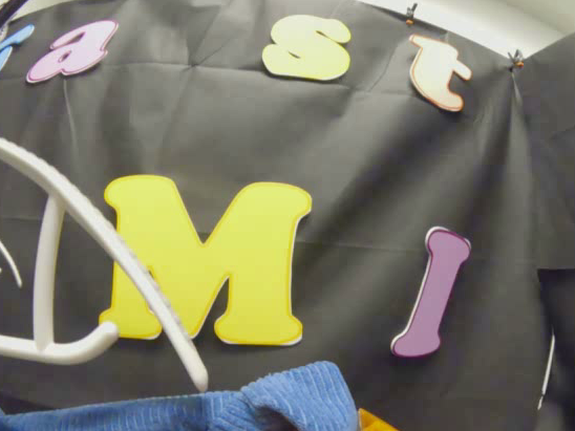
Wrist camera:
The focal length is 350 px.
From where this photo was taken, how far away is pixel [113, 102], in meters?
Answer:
0.542 m
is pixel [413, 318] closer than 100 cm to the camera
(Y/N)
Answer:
Y
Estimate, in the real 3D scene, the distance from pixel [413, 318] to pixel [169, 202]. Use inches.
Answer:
19.3 in
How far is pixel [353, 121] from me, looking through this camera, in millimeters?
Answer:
629 mm
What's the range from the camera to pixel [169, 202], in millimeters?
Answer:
523 mm
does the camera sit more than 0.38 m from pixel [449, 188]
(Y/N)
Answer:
Y
